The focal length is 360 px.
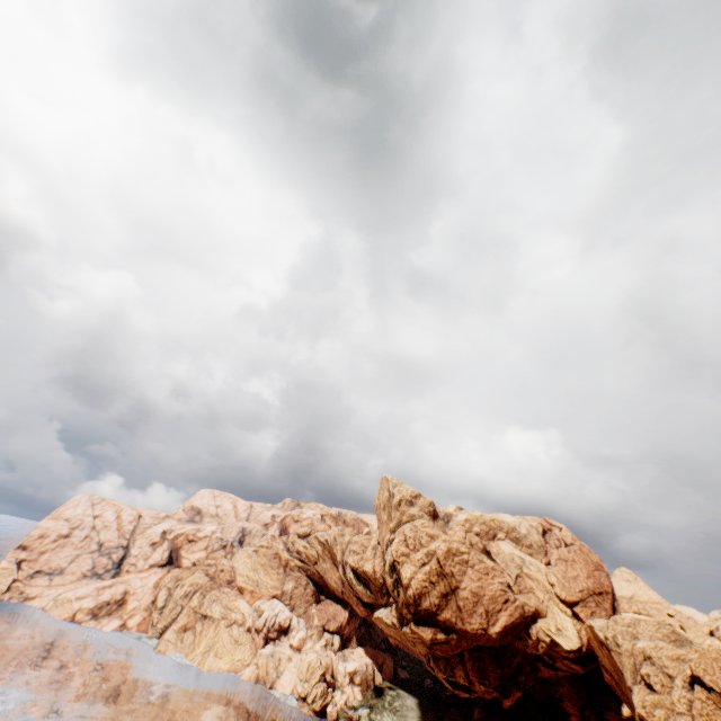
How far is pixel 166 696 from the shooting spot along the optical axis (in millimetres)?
61250

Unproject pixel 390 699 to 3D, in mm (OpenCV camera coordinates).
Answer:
(6237, 70723, 75312)

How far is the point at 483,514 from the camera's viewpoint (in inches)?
3034

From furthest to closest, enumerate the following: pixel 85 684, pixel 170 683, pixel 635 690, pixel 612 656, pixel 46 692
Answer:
1. pixel 170 683
2. pixel 85 684
3. pixel 46 692
4. pixel 612 656
5. pixel 635 690

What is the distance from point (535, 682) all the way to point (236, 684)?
59.4 metres

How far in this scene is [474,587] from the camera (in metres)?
58.3

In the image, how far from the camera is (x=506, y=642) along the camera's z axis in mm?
59781

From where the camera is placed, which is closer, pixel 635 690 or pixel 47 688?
pixel 635 690

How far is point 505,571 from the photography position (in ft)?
207

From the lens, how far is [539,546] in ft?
251

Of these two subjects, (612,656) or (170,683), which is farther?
(170,683)

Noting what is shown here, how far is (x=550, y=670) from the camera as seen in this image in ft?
201

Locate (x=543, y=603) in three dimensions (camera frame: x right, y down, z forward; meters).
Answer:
(31.56, 41.86, 62.16)

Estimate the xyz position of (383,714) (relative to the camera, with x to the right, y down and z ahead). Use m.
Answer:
(4.58, 70.21, 71.44)

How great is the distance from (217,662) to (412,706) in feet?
140

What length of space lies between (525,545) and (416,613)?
2817 centimetres

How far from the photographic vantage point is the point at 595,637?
55719 mm

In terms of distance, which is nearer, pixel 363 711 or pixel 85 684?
pixel 85 684

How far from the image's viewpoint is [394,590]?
2505 inches

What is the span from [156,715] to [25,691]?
1895 centimetres

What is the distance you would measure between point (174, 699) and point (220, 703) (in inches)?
313

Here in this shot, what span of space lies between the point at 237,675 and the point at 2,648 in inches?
1696

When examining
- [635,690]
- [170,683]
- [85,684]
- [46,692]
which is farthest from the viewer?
[170,683]
